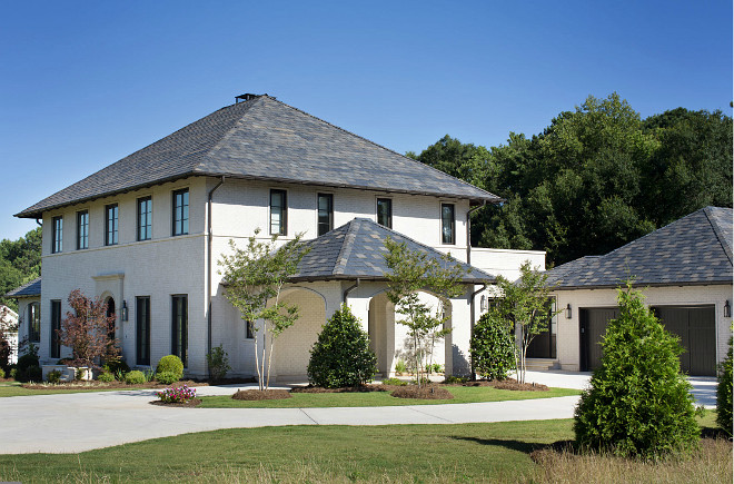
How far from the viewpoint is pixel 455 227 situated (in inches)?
1241

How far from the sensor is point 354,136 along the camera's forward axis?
33.8 meters

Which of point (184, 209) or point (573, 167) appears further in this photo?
point (573, 167)

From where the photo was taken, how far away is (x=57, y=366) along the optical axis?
28672mm

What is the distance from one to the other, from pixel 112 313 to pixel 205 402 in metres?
13.0

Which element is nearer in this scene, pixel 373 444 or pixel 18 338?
pixel 373 444

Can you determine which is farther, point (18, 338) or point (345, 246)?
point (18, 338)

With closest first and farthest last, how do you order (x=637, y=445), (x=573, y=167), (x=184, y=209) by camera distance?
1. (x=637, y=445)
2. (x=184, y=209)
3. (x=573, y=167)

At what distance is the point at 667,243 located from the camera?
97.7 ft

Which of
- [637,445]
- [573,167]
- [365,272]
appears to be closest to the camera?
[637,445]

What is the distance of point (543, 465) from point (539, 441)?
259 centimetres

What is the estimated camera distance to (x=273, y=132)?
100 ft

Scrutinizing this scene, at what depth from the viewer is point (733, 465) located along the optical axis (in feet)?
31.8

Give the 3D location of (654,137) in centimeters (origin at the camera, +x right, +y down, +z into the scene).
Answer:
(2035, -740, 5781)

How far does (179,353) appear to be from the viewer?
88.9 feet

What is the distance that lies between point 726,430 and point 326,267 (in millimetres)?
13166

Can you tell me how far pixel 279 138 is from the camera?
99.3ft

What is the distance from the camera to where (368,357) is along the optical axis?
2208 cm

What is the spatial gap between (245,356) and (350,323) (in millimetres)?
5599

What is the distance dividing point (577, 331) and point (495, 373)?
7449 mm

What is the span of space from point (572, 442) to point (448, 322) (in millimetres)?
12749

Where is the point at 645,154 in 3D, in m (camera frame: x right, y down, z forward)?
(16.15, -5.09, 47.34)

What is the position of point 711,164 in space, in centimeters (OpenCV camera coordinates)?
(1779, -402, 4222)
